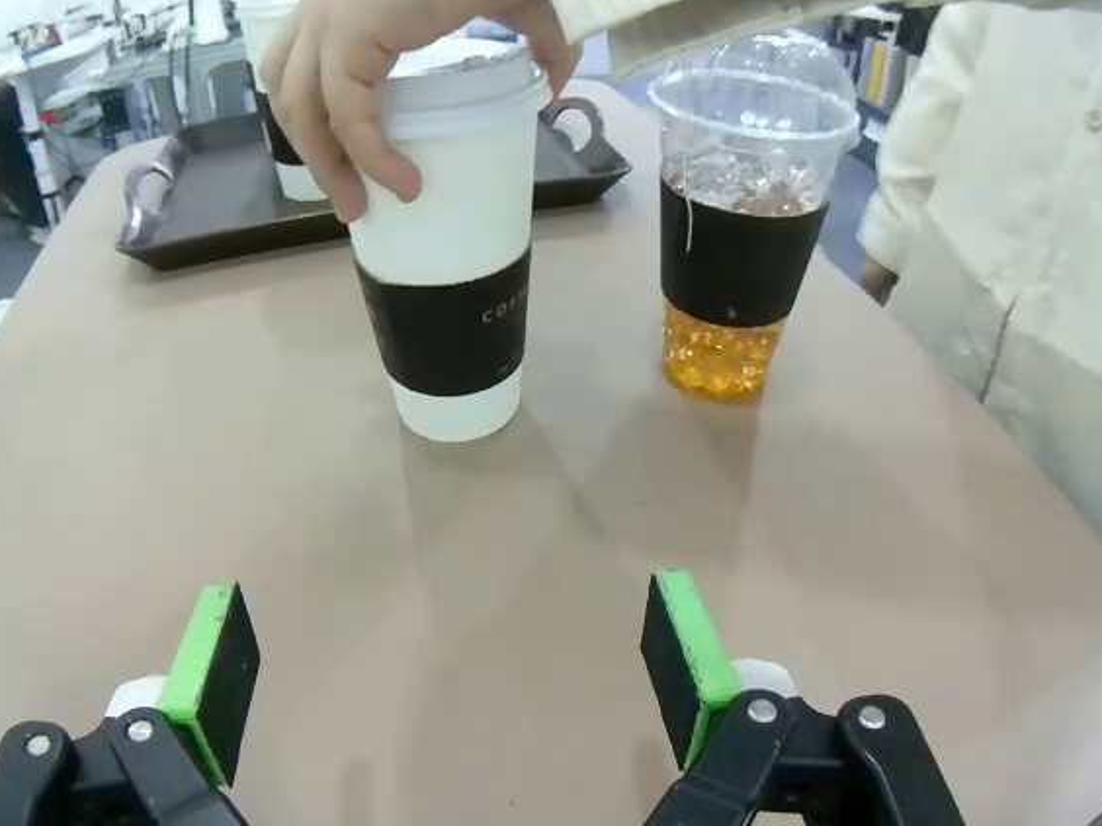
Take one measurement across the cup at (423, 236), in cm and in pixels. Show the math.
Actual size ≈ 7.1 cm
Opposite edges: (350, 230), (529, 247)
Size in pixels = √((529 - 350)² + (247 - 230)²) = 180 px
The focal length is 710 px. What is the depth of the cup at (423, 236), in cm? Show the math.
Depth = focal length · actual size / size in pixels = 710 · 7.1 / 180 = 28.0 cm
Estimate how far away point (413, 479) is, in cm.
30.9
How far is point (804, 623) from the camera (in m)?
0.244
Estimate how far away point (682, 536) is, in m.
0.281
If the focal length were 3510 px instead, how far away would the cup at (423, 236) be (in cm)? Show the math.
Depth = focal length · actual size / size in pixels = 3510 · 7.1 / 180 = 138.4 cm
